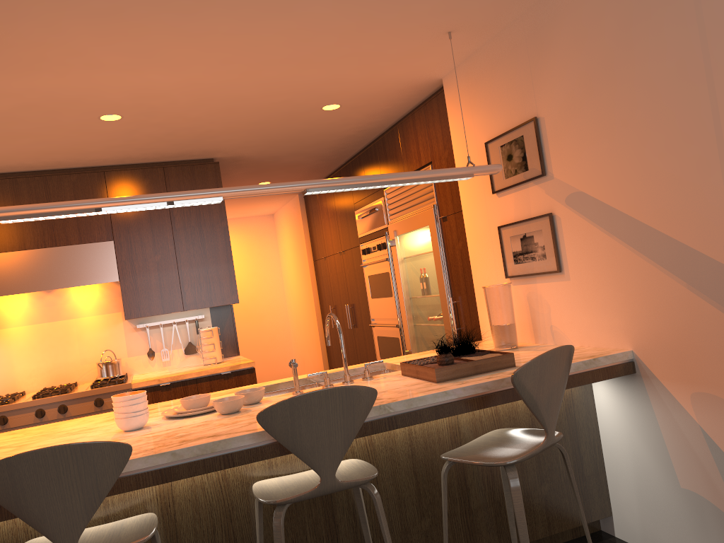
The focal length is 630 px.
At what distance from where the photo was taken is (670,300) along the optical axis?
2491mm

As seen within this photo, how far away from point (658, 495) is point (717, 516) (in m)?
0.30

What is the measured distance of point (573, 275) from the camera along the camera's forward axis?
303 cm

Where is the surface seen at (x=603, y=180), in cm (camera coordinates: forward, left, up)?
(276, -106, 40)

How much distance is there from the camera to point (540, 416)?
2205 mm

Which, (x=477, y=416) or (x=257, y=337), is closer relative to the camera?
(x=477, y=416)

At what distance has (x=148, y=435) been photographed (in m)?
2.42

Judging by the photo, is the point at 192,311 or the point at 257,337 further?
the point at 257,337

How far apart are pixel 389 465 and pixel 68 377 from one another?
3.37 meters

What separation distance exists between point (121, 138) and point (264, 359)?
206 inches

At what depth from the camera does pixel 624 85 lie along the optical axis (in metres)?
2.57

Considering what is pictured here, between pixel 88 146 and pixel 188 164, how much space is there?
0.92 metres

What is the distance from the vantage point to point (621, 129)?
103 inches

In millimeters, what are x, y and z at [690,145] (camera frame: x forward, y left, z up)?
(2309, -1210, 465)

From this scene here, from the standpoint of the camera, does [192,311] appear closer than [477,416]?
No

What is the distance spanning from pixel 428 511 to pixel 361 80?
2459 mm

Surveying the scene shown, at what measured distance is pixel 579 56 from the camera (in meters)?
2.79

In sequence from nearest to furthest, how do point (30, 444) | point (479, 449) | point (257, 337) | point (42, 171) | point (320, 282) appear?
point (479, 449) → point (30, 444) → point (42, 171) → point (320, 282) → point (257, 337)

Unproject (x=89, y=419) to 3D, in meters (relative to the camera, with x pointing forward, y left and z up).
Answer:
(3.05, 1.33, -0.72)

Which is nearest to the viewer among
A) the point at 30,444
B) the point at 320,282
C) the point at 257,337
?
the point at 30,444

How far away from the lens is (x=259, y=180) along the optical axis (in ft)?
21.2

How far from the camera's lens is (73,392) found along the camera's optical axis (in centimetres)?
451

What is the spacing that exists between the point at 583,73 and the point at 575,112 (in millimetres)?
173
